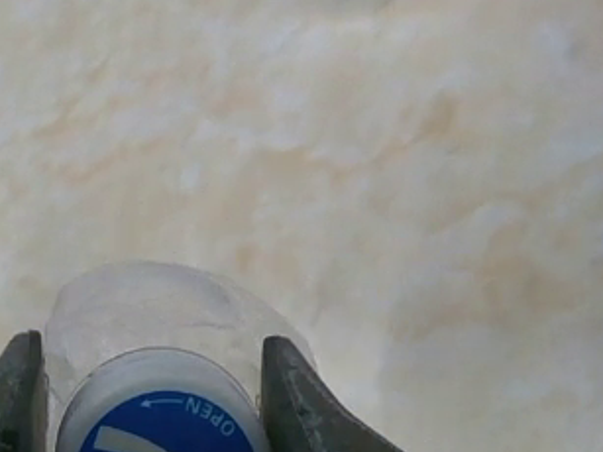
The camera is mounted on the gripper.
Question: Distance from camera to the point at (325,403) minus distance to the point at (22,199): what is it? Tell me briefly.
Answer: About -0.39 meters.

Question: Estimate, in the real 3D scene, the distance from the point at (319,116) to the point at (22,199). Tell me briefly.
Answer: About 0.21 meters apart.

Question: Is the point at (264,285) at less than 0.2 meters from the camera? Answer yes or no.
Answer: No

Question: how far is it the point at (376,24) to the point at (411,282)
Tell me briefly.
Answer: approx 0.12 meters

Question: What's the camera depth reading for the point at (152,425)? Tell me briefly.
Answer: Depth: 0.11 meters.

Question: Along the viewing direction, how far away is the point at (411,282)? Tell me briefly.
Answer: About 0.37 meters from the camera.

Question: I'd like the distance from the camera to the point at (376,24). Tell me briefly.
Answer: I'd say 0.40 meters.

